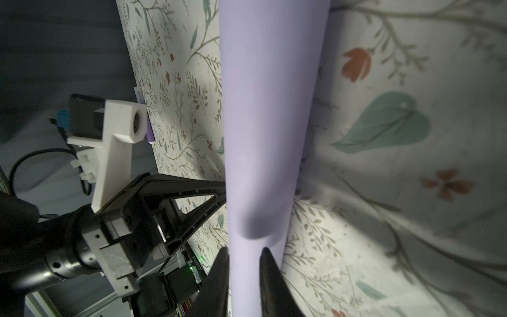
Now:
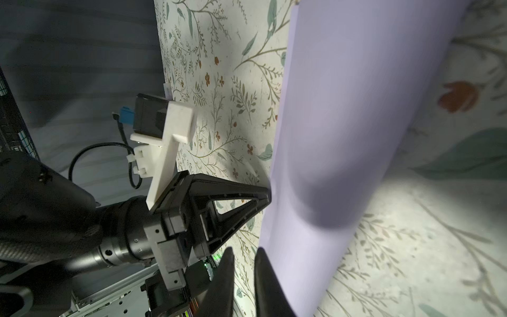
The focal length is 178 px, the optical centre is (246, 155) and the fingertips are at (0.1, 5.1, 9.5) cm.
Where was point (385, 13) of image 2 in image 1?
out of view
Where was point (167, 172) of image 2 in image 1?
[117, 175]
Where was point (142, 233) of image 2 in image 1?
[84, 240]
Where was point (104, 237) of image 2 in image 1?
[50, 250]
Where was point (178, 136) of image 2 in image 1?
[121, 136]
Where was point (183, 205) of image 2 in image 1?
[127, 206]
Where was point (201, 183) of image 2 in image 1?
[155, 184]
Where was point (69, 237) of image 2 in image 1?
[2, 253]
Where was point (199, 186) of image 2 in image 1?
[153, 186]
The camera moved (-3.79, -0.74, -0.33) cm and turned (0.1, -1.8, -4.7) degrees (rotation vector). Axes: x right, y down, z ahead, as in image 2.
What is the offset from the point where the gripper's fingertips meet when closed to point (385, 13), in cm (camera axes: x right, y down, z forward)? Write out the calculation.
Match in image 1: out of view, so can't triangulate
Estimated depth: about 8.1 cm
Right of the camera: about 6.4 cm
Down from the camera: about -6.0 cm
Offset = (right, down, depth) - fingertips = (6.4, -6.0, 8.1) - (0.1, 5.1, 9.5) = (6.3, -11.1, -1.4) cm
Would the fingertips close on that exact spot? no
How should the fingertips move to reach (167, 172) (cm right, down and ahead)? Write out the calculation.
Match in image 1: (117, 175)
Lens distortion: small
Without the rotation = (117, 175) rotated by (-0.1, 1.8, 4.7) degrees = (124, 165)
Shift in x = 124 - 167 = -43 px
Pixels from centre = 124 - 246 = -122 px
Depth = (focal length * move right - pixels from centre * move ahead) / shift = (178 * (-3.79) - (-122) * (-0.33)) / (-43) = (-674.62 - 40.26) / (-43) = -714.88 / (-43) = 16.6 cm
Right of the camera = (x - centre x) * depth / focal length = (167 - 246) * 16.6 / 178 = -7.4 cm
Down from the camera = (y - centre y) * depth / focal length = (172 - 155) * 16.6 / 178 = 1.6 cm
Offset = (right, down, depth) - fingertips = (-7.4, 1.6, 16.6) - (0.1, 5.1, 9.5) = (-7.5, -3.5, 7.1) cm
Would the fingertips close on that exact spot? no
